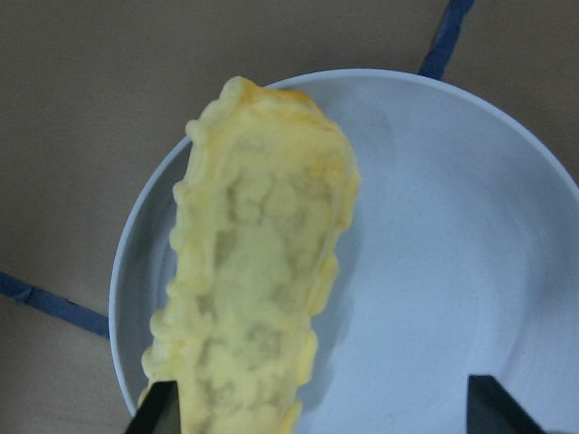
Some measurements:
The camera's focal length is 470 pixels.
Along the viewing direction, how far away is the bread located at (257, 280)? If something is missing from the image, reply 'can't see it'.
0.168 m
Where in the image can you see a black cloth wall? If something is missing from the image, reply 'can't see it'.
can't see it
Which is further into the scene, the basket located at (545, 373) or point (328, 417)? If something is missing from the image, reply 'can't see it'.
can't see it
